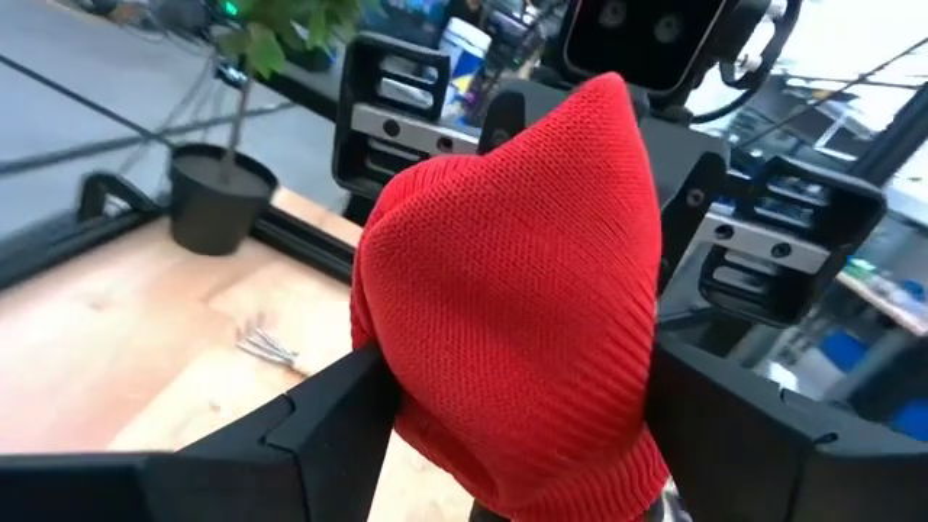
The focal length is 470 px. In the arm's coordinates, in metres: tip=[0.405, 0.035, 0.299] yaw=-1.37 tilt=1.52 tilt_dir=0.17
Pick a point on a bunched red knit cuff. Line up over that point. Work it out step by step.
Bunched red knit cuff: pixel (508, 292)
Going straight down, the gripper lands at: (511, 347)
Gap right in the picture ≈ -0.013 m
Gap up in the picture ≈ -0.020 m, after correcting for the viewing angle (in raw pixels, the point is above the landing spot)
Picture right, in the arm's axes = (cos(yaw), sin(yaw)) = (cos(-1.37), sin(-1.37)) = (0.199, -0.980)
Picture up, in the arm's axes = (-sin(yaw), cos(yaw)) = (0.980, 0.199)
Move = gap right × picture right + gap up × picture up = -0.013 × (0.199, -0.980) + (-0.020) × (0.980, 0.199) = (-0.022, 0.009) m
New position = tip + move = (0.405, 0.035) + (-0.022, 0.009) = (0.383, 0.044) m
Distance to move = √((-0.022)² + 0.009²) = 0.024 m
Already lined up (within 0.02 m)? 0.024 ≥ 0.02, so no
